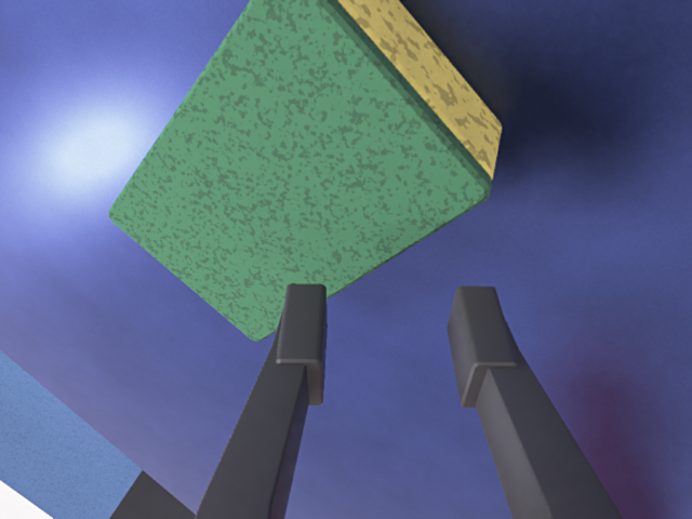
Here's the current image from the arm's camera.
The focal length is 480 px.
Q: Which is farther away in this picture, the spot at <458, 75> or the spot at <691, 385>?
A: spot at <691, 385>
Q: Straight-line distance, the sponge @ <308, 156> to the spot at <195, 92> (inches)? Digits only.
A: 1.1
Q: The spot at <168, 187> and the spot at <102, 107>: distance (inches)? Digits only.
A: 2.4
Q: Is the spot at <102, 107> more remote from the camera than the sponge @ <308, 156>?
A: Yes
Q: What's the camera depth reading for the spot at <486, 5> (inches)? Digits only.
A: 4.3
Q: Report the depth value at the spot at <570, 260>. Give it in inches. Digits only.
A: 5.6
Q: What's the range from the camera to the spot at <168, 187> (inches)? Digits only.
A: 4.9
